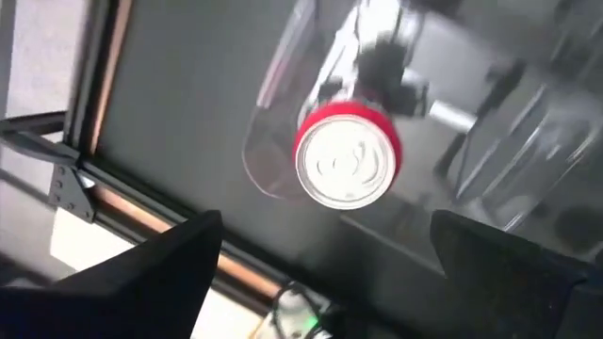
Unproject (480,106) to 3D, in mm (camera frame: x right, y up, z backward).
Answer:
(153, 57, -263)

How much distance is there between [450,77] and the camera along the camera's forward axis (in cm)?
26.0

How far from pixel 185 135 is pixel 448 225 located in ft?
0.983

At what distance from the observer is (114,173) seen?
1.162ft

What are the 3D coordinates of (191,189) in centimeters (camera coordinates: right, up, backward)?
(-13.0, -2.0, -35.4)

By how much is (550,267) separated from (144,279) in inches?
3.41

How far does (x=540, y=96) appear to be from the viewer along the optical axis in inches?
9.86

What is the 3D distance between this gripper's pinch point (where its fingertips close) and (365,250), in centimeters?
23.9

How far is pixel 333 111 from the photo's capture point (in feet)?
0.543

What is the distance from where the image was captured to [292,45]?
278mm

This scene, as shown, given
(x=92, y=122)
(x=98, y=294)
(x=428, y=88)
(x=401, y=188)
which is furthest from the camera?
(x=92, y=122)

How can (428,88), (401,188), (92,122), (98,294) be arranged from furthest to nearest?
(92,122) → (401,188) → (428,88) → (98,294)

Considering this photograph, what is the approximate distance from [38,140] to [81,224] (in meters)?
0.108

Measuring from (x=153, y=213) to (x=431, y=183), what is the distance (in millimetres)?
305

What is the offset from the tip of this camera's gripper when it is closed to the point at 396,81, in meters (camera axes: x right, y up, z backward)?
(0.072, 0.100, -0.160)

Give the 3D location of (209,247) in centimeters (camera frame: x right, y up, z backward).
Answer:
(-2.9, -2.3, -9.5)

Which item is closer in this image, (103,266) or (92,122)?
(103,266)

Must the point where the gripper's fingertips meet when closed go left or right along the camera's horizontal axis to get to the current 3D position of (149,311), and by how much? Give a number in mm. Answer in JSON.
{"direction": "left", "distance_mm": 44}

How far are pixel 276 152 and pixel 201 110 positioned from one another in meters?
0.091

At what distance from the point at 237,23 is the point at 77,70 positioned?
183 millimetres

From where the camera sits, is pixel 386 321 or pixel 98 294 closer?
pixel 98 294

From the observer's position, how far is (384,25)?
0.844 feet

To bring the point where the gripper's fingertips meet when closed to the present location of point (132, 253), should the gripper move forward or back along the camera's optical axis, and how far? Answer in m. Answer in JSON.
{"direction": "back", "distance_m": 0.039}

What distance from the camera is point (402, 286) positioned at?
0.338 metres

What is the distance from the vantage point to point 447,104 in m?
0.267

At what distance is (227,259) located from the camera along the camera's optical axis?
35.9cm

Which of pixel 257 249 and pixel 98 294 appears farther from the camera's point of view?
pixel 257 249
